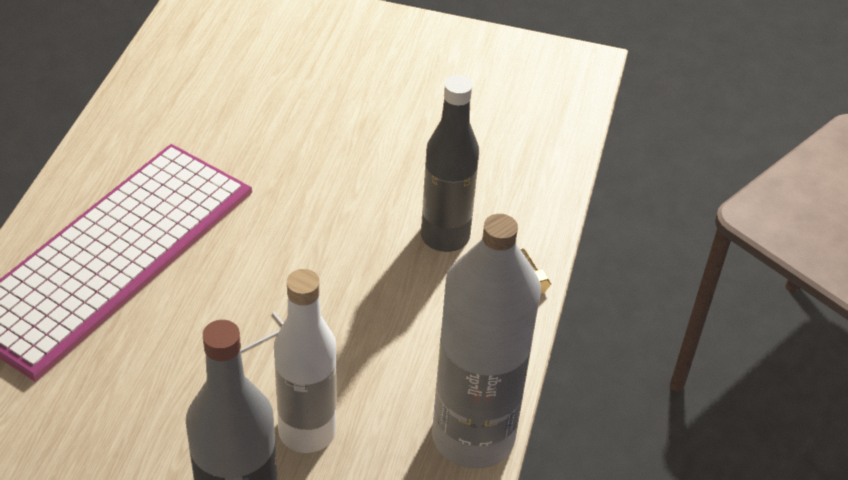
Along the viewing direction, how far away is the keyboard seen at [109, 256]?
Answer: About 1.48 m
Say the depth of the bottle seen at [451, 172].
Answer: About 1.44 m
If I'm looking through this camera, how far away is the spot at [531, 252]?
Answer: About 1.54 m
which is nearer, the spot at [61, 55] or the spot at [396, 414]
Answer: The spot at [396, 414]
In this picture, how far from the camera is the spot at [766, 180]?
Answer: About 2.22 m
